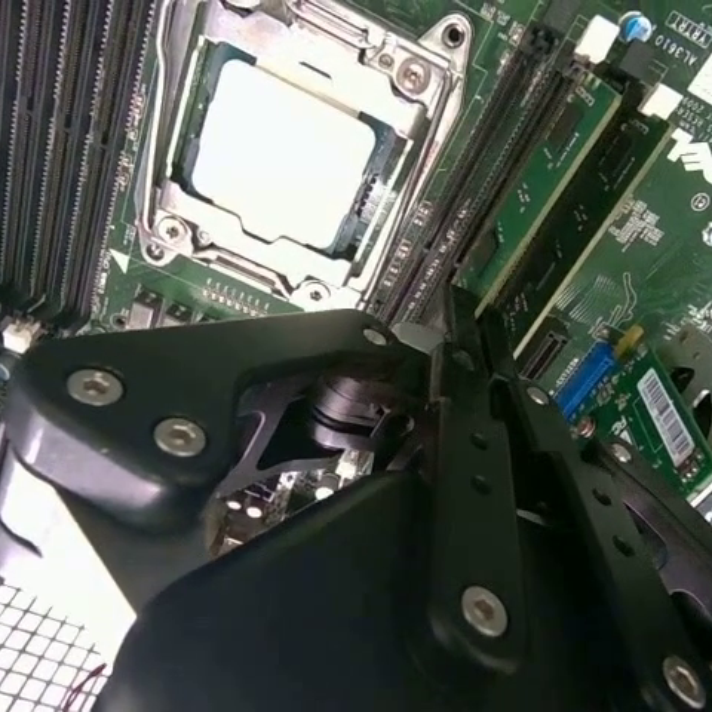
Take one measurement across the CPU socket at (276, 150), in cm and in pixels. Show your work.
Real span: about 7.8 cm
Edges: (148, 137), (430, 166)
Span in pixels = sqrt((430 - 148)^2 + (166 - 137)^2) = 283 px
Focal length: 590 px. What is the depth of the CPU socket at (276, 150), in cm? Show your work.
Depth = focal length * real span / span in pixels = 590 * 7.8 / 283 = 16.3 cm
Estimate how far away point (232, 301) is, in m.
0.192
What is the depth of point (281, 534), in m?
0.072
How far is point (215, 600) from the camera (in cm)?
6.1
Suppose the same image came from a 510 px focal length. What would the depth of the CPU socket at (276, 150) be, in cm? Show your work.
Depth = focal length * real span / span in pixels = 510 * 7.8 / 283 = 14.1 cm
